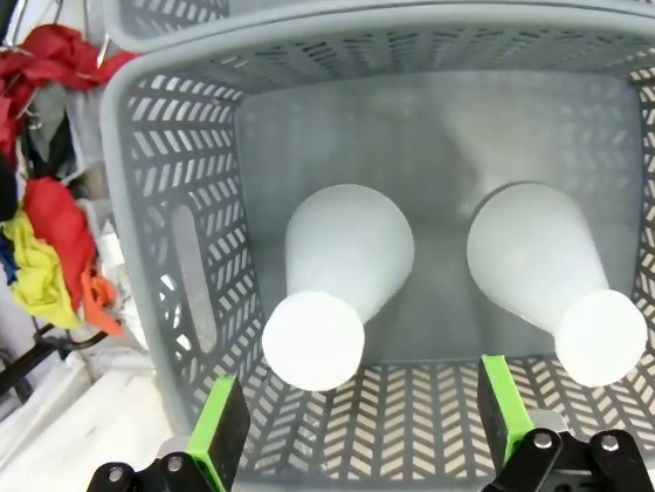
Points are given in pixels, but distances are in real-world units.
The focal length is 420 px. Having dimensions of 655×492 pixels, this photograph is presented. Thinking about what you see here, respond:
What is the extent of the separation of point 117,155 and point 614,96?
295mm

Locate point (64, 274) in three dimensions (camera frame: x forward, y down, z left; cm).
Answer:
(112.9, 8.2, 80.2)

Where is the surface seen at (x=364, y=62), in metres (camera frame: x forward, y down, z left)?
(0.204, -0.094, -0.019)

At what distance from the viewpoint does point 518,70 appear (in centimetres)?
23.6

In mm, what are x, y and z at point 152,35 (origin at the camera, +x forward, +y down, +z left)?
(167, -97, 79)

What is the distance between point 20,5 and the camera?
42.82 inches

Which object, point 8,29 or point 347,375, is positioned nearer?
point 347,375

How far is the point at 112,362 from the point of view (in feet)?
4.951

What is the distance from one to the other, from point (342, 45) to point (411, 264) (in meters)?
0.155

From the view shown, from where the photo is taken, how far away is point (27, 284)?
1140mm

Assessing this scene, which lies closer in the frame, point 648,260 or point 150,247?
point 150,247

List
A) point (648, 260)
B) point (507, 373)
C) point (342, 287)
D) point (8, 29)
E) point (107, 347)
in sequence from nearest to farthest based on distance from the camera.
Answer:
1. point (507, 373)
2. point (342, 287)
3. point (648, 260)
4. point (8, 29)
5. point (107, 347)

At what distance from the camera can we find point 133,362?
1.483m

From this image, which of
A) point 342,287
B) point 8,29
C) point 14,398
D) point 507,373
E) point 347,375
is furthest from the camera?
point 14,398

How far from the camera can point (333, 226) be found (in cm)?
22.9

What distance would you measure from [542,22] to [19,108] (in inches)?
57.23

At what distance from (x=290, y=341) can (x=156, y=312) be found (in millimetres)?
76

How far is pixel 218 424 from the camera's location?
11.2 centimetres

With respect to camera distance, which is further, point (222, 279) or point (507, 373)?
point (222, 279)

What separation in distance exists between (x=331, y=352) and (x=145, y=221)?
0.103m

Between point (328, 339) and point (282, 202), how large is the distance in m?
0.149

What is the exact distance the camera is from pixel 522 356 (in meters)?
0.289

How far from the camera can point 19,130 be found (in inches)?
43.21
